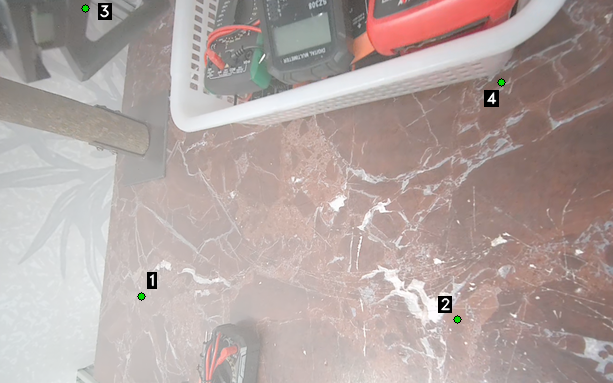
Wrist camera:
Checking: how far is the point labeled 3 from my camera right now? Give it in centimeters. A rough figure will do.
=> 15 cm
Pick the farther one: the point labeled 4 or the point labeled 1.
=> the point labeled 1
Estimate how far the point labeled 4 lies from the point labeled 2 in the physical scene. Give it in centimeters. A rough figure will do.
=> 19 cm
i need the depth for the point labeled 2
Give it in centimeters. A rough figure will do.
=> 24 cm
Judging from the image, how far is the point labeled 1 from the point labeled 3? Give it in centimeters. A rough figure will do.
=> 52 cm
